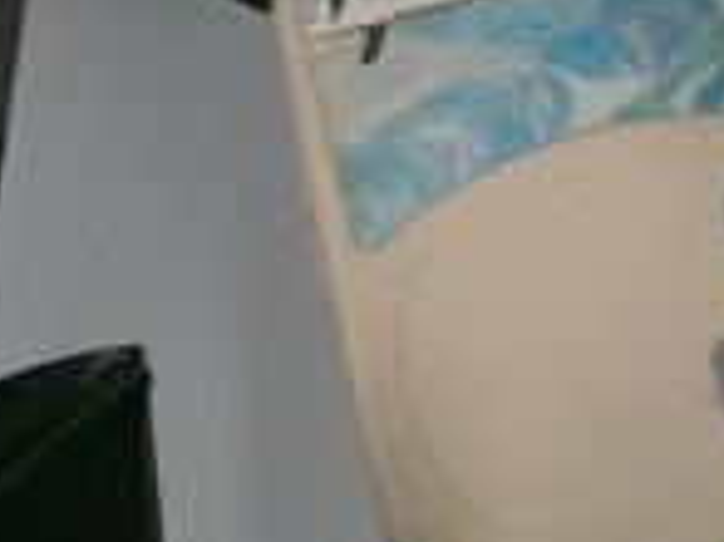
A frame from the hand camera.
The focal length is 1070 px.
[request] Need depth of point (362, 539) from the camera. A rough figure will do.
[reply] It's about 9 in away.
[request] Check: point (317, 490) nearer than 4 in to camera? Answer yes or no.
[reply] No
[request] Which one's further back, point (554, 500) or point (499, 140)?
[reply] Point (499, 140) is further.
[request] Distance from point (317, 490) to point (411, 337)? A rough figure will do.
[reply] Roughly 4 in.
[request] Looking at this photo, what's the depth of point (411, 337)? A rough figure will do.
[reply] Roughly 5 in from the viewpoint.
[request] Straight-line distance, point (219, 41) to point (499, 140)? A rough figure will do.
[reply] Best guess: 6 in.
